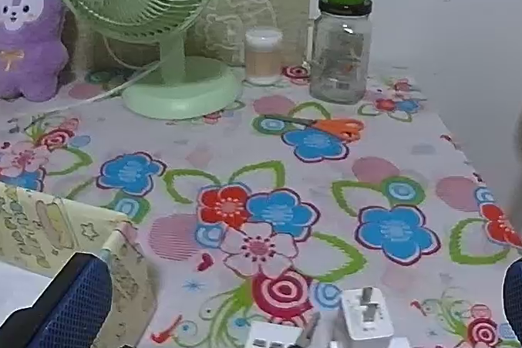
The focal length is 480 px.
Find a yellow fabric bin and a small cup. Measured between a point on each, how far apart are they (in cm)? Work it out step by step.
Yellow fabric bin: pixel (32, 213), depth ≈ 30.4 cm
Small cup: pixel (263, 56), depth ≈ 68.1 cm
Gap in the image plane ≈ 21.4 cm
Depth gap = 68.1 - 30.4 = 37.7 cm
Distance = √(gap in the image plane² + depth gap²) = √(21.4² + 37.7²) = 43.4 cm
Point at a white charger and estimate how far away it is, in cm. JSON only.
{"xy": [368, 340], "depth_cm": 25.2}
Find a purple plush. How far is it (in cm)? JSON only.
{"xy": [26, 26], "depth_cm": 58.4}
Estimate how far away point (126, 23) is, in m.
0.509
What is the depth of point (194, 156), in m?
0.527
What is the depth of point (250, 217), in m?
0.442
